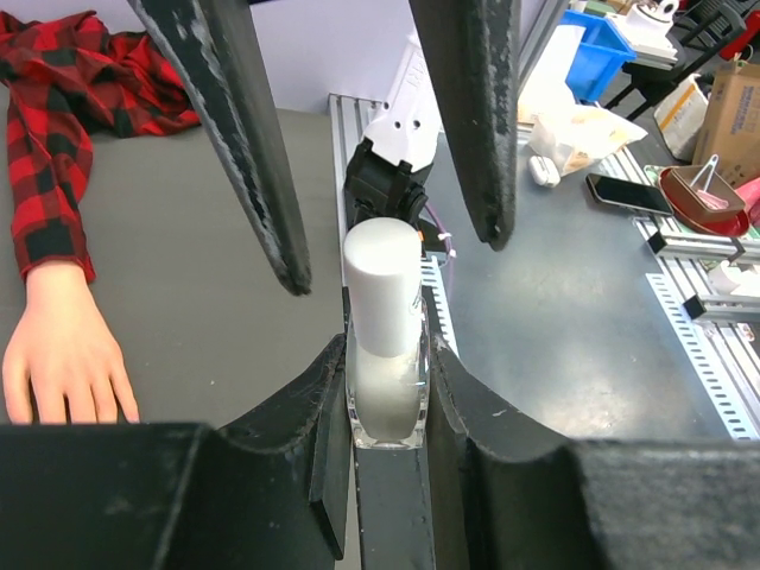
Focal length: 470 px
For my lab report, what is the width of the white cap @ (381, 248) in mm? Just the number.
14
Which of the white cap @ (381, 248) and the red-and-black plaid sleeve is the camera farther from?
red-and-black plaid sleeve
